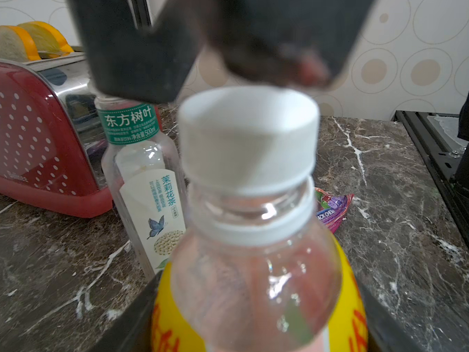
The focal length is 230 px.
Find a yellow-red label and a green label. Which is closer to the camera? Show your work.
Yellow-red label: at (340, 340), depth ≈ 6.5 cm
Green label: at (130, 124), depth ≈ 17.9 cm
Compare the depths: 6.5 < 17.9
Answer: yellow-red label
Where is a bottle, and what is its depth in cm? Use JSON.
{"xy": [142, 169], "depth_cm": 18.8}
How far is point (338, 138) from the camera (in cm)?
49.9
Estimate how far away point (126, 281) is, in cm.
24.9
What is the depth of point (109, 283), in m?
0.25
